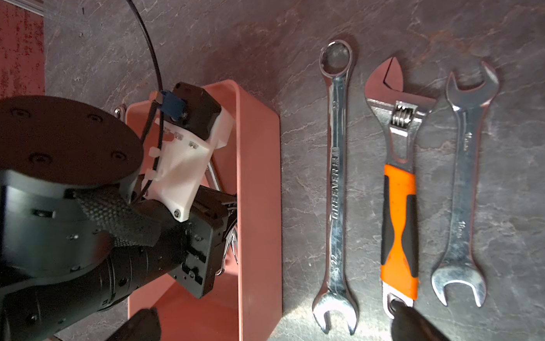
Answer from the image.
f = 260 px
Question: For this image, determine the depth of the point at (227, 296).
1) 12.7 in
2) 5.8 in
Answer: 1) 12.7 in

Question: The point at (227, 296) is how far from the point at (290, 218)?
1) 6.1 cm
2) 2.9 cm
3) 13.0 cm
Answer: 3) 13.0 cm

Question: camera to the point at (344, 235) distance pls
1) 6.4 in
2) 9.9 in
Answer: 2) 9.9 in

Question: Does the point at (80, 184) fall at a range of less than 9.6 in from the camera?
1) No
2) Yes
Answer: 2) Yes

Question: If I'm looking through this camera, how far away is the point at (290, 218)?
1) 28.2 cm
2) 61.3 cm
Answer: 1) 28.2 cm

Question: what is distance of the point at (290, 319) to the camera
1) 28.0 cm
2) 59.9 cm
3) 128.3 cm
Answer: 1) 28.0 cm

